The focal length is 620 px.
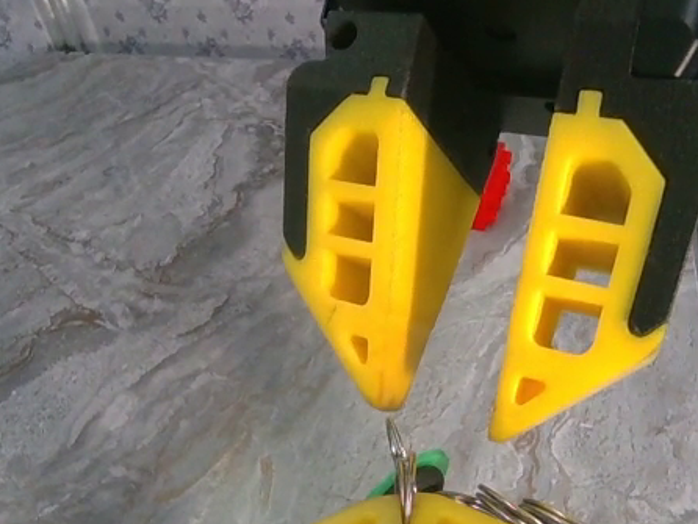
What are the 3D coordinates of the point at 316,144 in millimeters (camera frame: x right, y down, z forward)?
(-6, -23, 122)

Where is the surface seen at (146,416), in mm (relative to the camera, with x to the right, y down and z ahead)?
(-101, 78, 311)

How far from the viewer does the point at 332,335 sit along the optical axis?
127 mm

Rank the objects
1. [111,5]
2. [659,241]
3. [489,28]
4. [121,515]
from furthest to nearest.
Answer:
[111,5] → [121,515] → [489,28] → [659,241]

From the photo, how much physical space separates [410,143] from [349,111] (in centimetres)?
1.3

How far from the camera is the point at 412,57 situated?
11.5cm

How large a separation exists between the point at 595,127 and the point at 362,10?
5.4 centimetres

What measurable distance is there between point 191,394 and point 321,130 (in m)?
0.23

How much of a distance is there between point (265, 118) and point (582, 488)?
0.42 metres

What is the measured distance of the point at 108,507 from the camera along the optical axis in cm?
27.3

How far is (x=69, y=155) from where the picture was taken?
1.793ft

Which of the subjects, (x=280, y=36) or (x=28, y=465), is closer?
(x=28, y=465)

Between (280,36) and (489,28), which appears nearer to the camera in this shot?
(489,28)

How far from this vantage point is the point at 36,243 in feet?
1.46

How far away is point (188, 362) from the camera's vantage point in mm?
337

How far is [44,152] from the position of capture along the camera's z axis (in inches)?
21.82

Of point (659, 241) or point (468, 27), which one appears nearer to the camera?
point (659, 241)

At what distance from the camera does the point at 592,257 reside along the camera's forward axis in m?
0.10

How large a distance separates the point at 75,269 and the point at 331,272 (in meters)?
0.34

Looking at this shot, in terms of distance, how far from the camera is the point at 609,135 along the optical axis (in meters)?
0.10

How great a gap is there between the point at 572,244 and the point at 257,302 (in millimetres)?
284

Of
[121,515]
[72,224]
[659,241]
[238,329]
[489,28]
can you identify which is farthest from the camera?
[72,224]

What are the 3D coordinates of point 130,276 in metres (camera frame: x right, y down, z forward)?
(-0.139, 0.009, 0.403)
